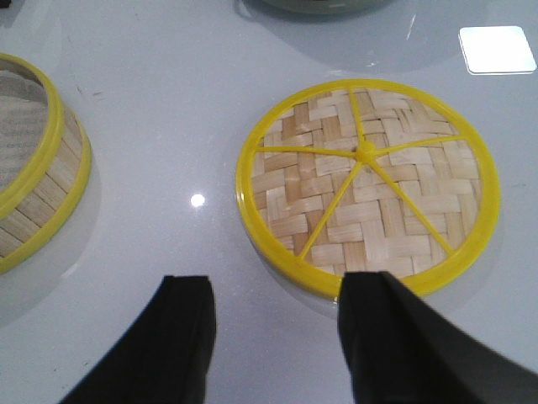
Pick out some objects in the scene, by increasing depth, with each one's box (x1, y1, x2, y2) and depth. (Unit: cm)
yellow woven bamboo lid: [236, 79, 500, 298], 33.5 cm
round bamboo steamer basket: [0, 54, 91, 274], 33.6 cm

